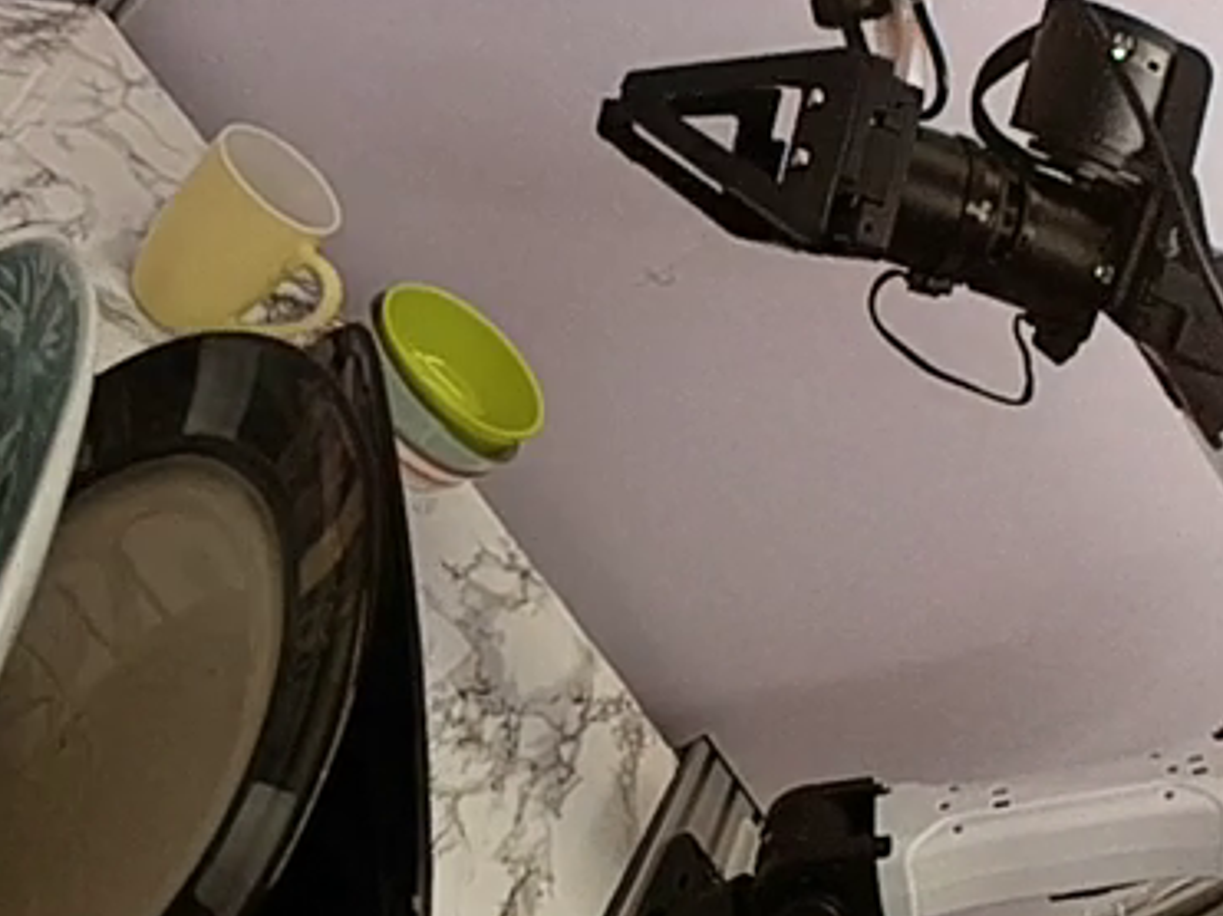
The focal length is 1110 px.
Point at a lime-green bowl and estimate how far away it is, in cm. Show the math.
Pixel: (463, 344)
Opposite edges: (385, 289), (530, 434)
Span in the image = √((530 − 385)² + (434 − 289)²) = 205 px
True span ≈ 11.5 cm
Depth = focal length × true span ÷ span in the image = 1110 × 11.5 ÷ 205 = 62.3 cm
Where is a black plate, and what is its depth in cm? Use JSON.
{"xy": [235, 400], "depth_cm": 27.4}
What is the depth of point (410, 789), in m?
0.199
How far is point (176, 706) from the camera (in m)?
0.237
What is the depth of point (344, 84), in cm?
72.0
